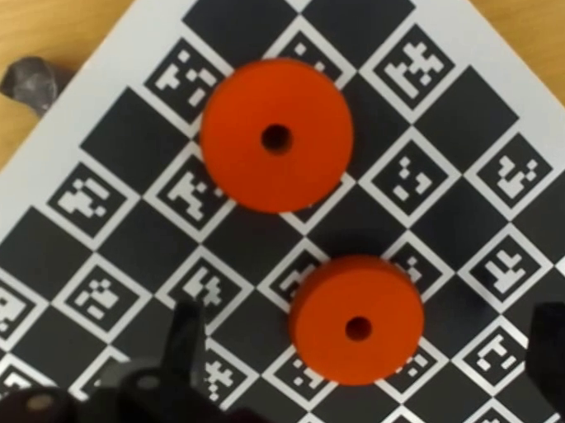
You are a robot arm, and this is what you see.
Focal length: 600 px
Question: check: width of the orange disc at (x=275, y=122) < 0.075m?
[1] Yes
[2] No
Answer: 1

Question: please estimate depth for the orange disc at (x=275, y=122)
[1] 0.023m
[2] 0.042m
[3] 0.077m
[4] 0.142m
Answer: 4

Question: Tell me the distance from the camera to the checkered board.
[1] 0.162m
[2] 0.081m
[3] 0.040m
Answer: 1

